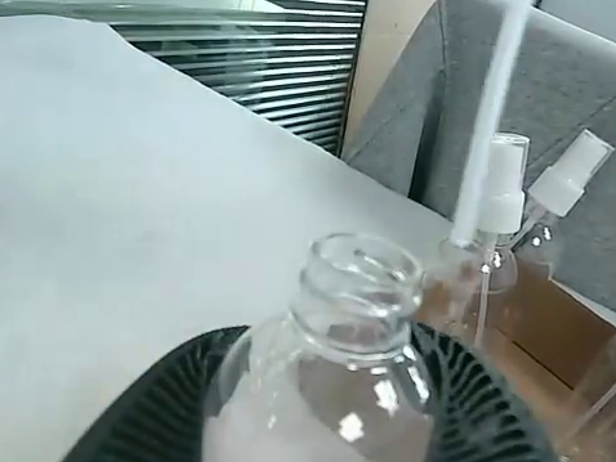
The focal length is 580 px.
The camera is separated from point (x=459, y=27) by 18.1 inches.
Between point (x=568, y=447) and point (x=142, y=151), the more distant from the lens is point (x=142, y=151).
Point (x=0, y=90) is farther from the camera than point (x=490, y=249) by 9.6 inches.
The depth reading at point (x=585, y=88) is 15.2 inches.
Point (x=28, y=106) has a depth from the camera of 19.2 inches.
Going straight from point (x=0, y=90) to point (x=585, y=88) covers 17.9 inches.
